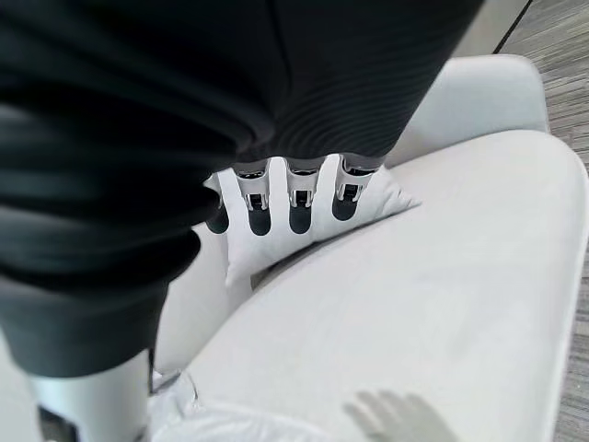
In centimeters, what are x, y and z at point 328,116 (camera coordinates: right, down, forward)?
(1.4, -3.4, 8.4)

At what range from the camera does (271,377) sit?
0.399 meters

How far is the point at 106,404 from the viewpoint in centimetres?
6.4

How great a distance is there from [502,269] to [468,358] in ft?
0.403

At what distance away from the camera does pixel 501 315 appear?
324mm

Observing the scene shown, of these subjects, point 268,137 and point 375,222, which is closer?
point 268,137

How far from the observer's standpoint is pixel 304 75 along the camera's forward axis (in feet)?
0.220

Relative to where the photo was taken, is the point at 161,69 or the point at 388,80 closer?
the point at 161,69

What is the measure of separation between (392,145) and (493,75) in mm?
663

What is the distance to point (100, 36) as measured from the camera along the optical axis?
0.041 metres

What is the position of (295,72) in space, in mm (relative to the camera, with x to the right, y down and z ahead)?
(3, -36, 65)

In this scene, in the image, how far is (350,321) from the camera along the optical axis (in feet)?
1.325

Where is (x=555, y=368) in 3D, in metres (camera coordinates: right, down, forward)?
(0.288, 0.141, 0.302)

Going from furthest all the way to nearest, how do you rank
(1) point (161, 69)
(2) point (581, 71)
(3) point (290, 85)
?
(2) point (581, 71) → (3) point (290, 85) → (1) point (161, 69)

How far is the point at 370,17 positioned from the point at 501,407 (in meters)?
0.366

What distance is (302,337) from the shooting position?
1.406 ft

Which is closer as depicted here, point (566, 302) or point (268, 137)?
point (268, 137)

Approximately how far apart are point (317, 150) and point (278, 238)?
0.530m

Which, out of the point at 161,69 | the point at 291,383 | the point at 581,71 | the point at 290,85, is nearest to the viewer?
the point at 161,69

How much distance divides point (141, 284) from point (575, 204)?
53.5 centimetres

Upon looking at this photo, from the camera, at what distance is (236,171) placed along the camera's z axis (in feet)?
0.456

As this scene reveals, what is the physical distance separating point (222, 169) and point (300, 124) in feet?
0.095

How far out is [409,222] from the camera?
0.498m
